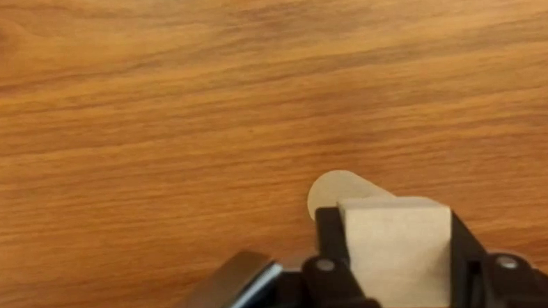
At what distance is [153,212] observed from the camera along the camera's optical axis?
0.269 meters

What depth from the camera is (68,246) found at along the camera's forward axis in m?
0.274

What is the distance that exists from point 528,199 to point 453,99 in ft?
0.214

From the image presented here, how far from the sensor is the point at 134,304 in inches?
10.86

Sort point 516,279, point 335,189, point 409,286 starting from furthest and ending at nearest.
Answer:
point 335,189 > point 409,286 > point 516,279

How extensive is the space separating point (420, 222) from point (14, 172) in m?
0.214

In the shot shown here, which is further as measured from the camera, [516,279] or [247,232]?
[247,232]

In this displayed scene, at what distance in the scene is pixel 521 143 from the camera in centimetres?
25.1

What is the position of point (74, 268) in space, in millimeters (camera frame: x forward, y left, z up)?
(276, 106, -61)

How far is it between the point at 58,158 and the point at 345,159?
0.147 m

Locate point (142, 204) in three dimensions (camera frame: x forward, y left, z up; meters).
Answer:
(0.269, 0.068, -0.027)

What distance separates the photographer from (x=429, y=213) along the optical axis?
15.3cm

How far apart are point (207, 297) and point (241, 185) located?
153 millimetres

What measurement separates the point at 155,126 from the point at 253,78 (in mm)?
55

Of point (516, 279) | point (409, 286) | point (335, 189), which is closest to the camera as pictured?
point (516, 279)

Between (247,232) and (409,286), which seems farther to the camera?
(247,232)

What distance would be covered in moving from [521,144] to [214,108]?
0.509ft

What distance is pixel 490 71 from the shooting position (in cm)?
24.8

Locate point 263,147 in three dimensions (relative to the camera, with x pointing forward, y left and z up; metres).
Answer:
(0.260, 0.005, 0.003)

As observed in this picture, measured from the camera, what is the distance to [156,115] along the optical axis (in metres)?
0.262

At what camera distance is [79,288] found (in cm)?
27.7

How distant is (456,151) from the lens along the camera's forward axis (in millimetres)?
254
